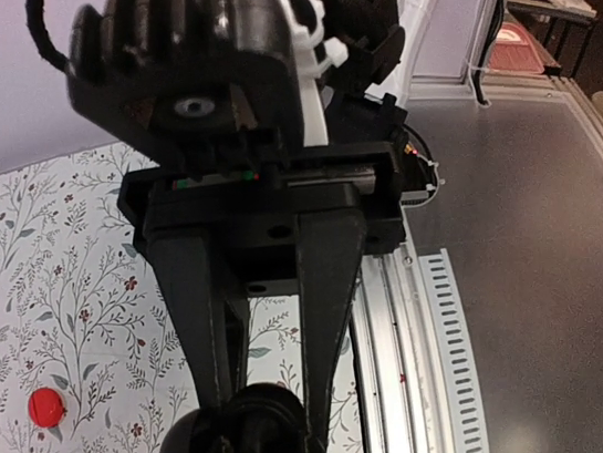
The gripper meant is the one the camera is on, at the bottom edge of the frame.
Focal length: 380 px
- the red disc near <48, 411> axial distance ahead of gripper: 0.19m
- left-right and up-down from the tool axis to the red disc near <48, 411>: left by 0.26m, down by 0.23m
